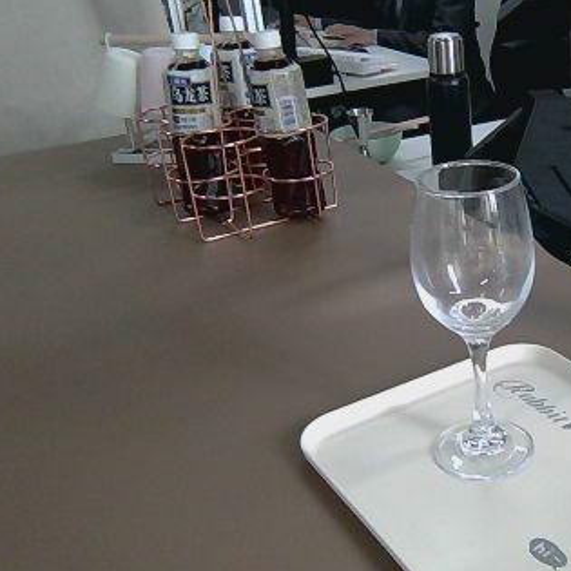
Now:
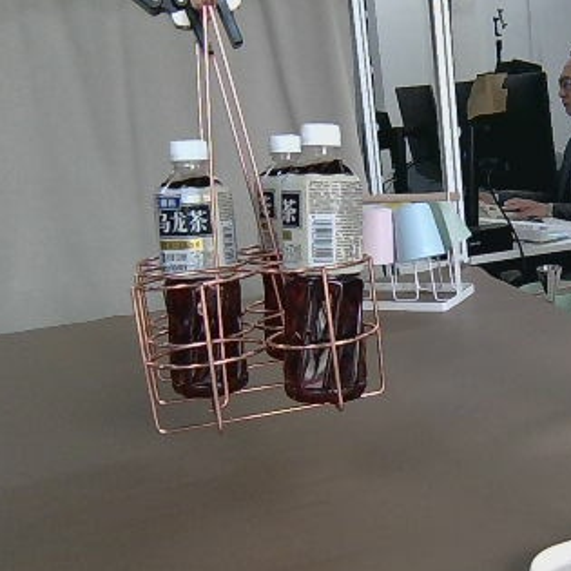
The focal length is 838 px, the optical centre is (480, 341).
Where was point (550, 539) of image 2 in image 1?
[324, 406]
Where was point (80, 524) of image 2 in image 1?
out of view
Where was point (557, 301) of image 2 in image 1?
[370, 146]
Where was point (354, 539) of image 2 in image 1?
[134, 418]
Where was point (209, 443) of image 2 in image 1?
out of view
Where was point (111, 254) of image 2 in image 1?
out of view
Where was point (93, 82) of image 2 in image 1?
out of view
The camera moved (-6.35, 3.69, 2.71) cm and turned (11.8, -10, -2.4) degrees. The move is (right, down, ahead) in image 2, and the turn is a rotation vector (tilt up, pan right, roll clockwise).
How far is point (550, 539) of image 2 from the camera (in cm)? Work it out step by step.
Same point in image 1: (324, 406)
Lens distortion: small
Without the rotation = (324, 406) rotated by (-11.8, 10, 2.4) degrees = (463, 579)
Shift in x = 463 - 550 = -87 px
Pixels from centre = 463 - 480 = -17 px
Depth = (focal length * move right - pixels from centre * move ahead) / shift = (838 * (-6.35) - (-17) * 2.71) / (-87) = (-5321.3 - (-46.07)) / (-87) = -5275.23 / (-87) = 60.6 cm
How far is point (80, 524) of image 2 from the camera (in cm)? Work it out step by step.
Same point in image 1: out of view, so can't triangulate
Depth ~ 69.7 cm
